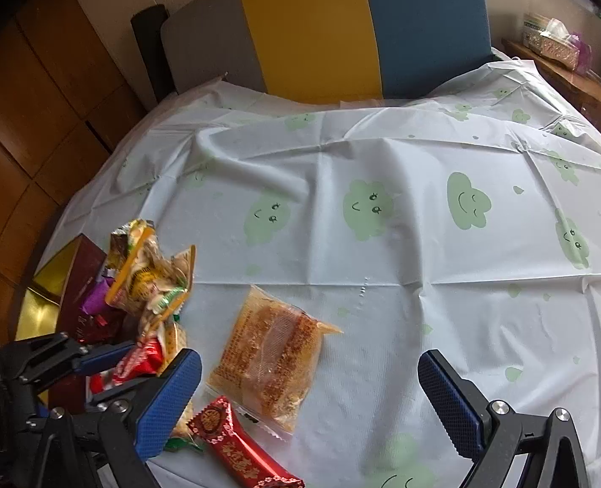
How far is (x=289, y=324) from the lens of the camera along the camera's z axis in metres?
0.15

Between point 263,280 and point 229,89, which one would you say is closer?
point 263,280

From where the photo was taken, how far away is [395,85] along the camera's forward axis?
0.66 m

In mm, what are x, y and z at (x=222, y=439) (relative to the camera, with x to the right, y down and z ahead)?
(-49, 117, 120)

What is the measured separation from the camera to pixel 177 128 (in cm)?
45.3

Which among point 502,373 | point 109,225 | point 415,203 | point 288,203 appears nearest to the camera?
point 502,373

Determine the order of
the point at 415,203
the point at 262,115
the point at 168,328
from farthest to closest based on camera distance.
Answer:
the point at 262,115 > the point at 415,203 > the point at 168,328

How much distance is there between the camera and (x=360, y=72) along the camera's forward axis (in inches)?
26.03

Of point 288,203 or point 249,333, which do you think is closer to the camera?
point 249,333

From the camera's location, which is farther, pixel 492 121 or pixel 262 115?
pixel 262 115

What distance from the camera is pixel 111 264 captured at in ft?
0.81

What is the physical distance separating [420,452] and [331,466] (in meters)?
0.06

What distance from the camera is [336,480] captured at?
107 mm

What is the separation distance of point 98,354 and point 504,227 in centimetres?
34.2

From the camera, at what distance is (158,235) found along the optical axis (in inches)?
10.65

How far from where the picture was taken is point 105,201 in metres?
0.40

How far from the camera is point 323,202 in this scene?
0.762ft

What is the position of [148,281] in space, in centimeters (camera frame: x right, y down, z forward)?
(-12.1, 2.6, 17.8)

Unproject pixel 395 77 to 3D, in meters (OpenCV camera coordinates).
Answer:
(0.281, -0.524, 0.642)

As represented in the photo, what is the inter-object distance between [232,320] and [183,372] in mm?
104

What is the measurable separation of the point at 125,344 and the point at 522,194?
374 millimetres

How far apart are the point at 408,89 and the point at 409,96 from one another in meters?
0.03

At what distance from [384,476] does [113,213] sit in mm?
485
